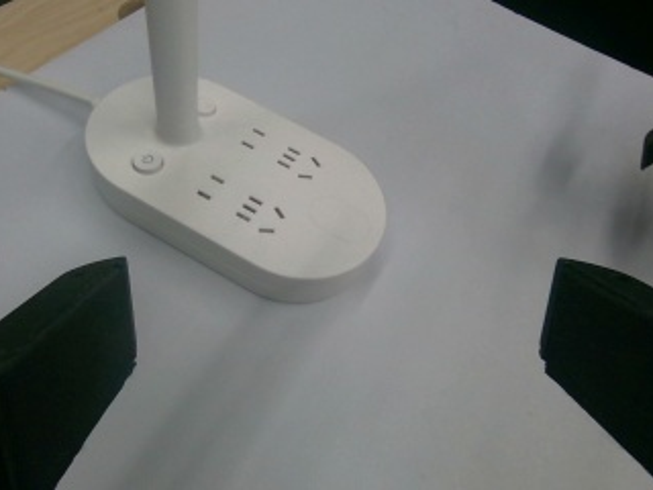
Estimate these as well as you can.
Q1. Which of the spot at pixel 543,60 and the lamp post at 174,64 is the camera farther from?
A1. The farther one is the spot at pixel 543,60.

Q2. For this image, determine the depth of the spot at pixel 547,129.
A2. Somewhere near 38 centimetres.

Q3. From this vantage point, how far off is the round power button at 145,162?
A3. Approximately 23 centimetres.

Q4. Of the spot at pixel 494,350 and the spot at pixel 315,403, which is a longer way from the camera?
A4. I'd go with the spot at pixel 494,350.

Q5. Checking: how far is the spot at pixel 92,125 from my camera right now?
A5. Estimated at 24 centimetres.

